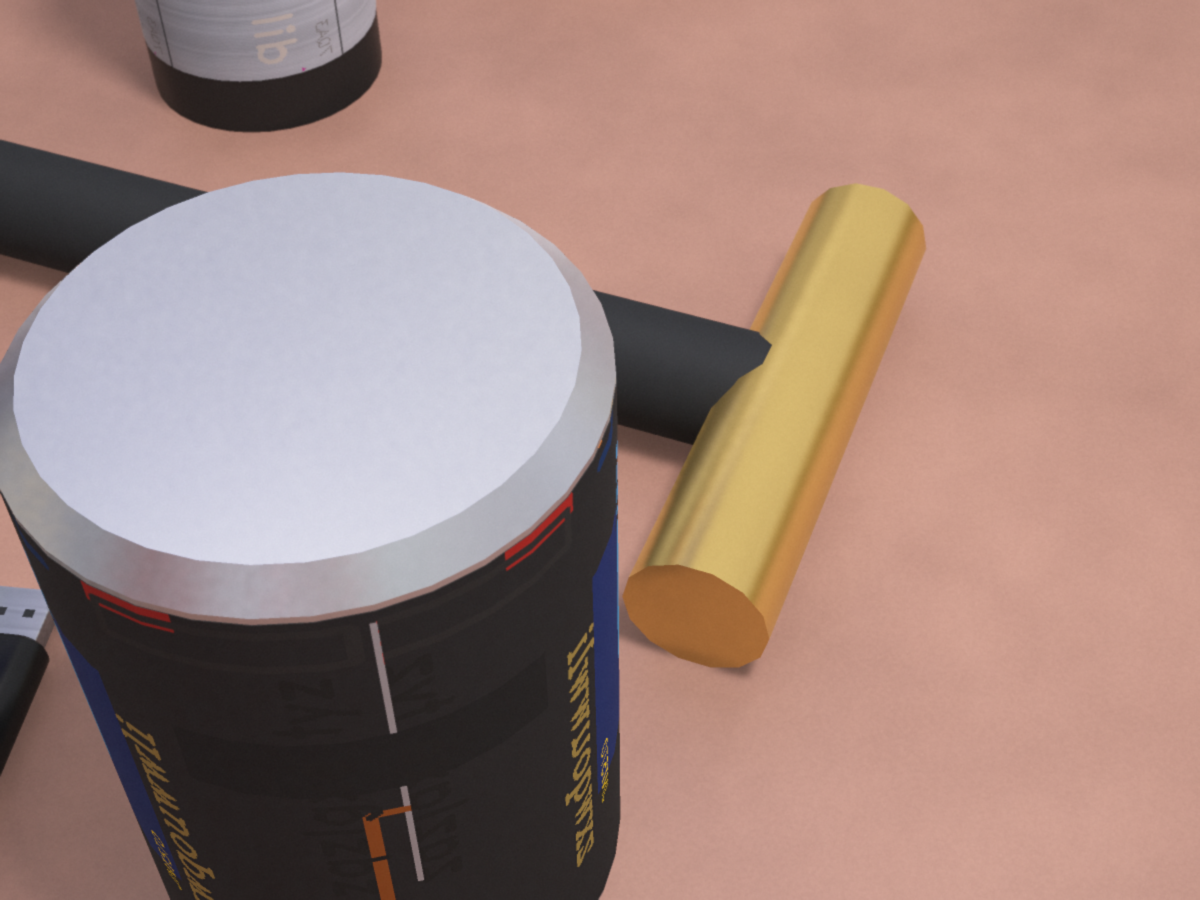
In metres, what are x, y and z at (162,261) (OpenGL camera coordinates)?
(-0.054, 0.023, -0.206)

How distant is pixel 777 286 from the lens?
1.096ft

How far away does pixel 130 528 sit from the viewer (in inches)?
6.94

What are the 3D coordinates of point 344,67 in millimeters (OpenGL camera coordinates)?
(-62, 94, -407)

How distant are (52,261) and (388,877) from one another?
0.645ft

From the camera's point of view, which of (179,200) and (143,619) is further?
(179,200)

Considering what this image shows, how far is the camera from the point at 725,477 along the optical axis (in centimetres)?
29.3

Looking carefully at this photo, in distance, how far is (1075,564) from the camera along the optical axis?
312mm

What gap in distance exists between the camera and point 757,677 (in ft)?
0.969

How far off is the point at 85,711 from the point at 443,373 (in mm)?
136

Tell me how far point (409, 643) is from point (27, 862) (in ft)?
0.413

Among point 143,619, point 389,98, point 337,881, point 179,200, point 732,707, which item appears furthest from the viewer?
point 389,98

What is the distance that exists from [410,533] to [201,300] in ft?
0.153

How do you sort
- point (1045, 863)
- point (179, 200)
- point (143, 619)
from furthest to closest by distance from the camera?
point (179, 200) → point (1045, 863) → point (143, 619)

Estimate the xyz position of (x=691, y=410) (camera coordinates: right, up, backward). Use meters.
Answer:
(0.017, 0.008, -0.317)

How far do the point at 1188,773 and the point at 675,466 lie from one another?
110 mm

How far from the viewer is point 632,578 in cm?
28.7

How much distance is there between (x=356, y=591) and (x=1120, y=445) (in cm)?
20.6

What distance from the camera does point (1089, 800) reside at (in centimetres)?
27.8

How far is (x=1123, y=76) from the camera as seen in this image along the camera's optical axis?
1.374ft

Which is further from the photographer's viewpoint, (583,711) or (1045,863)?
(1045,863)

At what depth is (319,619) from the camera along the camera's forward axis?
0.570ft

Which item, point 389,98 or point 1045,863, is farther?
point 389,98
